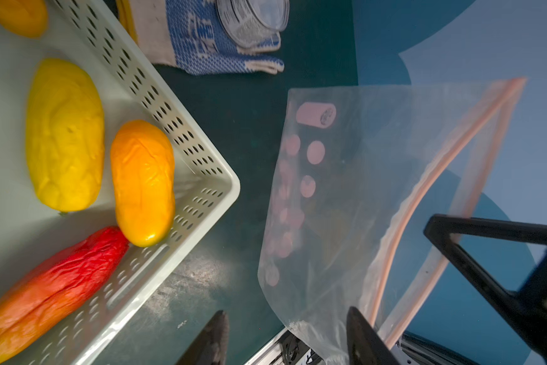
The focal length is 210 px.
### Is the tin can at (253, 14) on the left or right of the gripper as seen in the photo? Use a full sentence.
The tin can at (253, 14) is positioned to the gripper's left.

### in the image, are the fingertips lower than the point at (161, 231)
Yes.

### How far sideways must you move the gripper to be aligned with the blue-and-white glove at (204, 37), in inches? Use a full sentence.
Seen from the wrist camera, the blue-and-white glove at (204, 37) is offset from the fingertips by 4 in left.

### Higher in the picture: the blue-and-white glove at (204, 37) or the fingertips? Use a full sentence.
The blue-and-white glove at (204, 37) is higher in the picture.

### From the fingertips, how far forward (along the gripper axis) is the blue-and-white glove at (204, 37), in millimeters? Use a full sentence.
Looking down the gripper's axis, the fingertips are behind the blue-and-white glove at (204, 37) by 252 mm.

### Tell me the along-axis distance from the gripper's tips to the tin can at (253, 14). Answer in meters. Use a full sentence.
Along the tool axis, the tin can at (253, 14) sits beyond the tool tip by 0.24 m.

